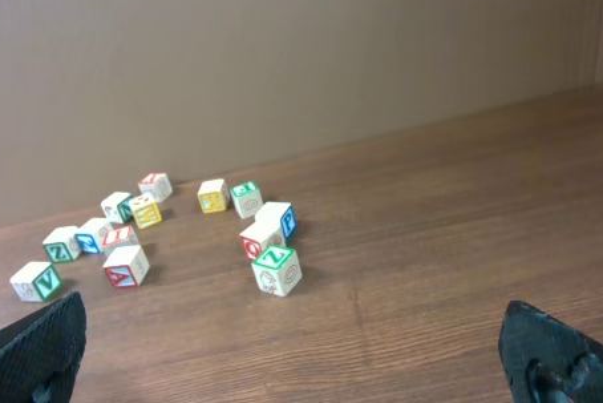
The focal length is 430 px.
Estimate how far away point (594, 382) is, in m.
0.07
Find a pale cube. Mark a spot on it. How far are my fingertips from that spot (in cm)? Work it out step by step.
Where the fingertips would meet: at (292, 320), depth ~ 9.5 cm
Pale cube: at (278, 274), depth ~ 37.1 cm
Ahead = object depth - fingertip depth = 37.1 - 9.5 = 27.6 cm
Right of the fingertips ~ -1.3 cm
Down from the fingertips ~ 6.2 cm
Distance = sqrt(ahead**2 + right**2 + down**2) = sqrt(27.6**2 + (-1.3)**2 + 6.2**2) = 28.3 cm
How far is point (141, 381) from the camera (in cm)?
32.8
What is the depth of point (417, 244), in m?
0.41
